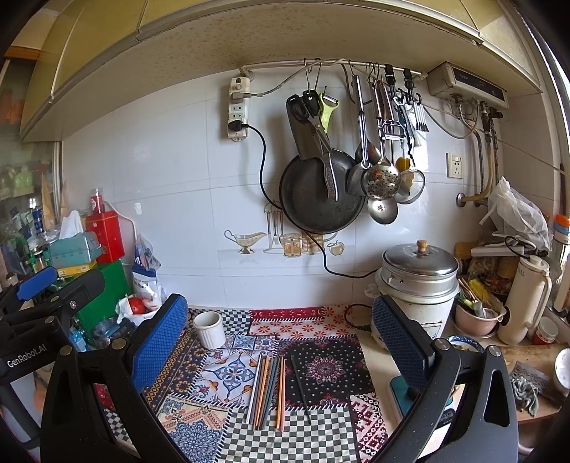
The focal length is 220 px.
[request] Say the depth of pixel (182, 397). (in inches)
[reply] 15.7 inches
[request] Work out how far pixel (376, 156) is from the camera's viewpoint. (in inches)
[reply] 19.9 inches
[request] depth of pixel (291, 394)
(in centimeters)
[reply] 42.6 centimeters
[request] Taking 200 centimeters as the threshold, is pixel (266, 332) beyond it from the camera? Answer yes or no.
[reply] no
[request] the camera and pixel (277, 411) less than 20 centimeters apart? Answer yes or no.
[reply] no
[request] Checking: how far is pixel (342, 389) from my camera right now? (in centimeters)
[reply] 42.2 centimeters
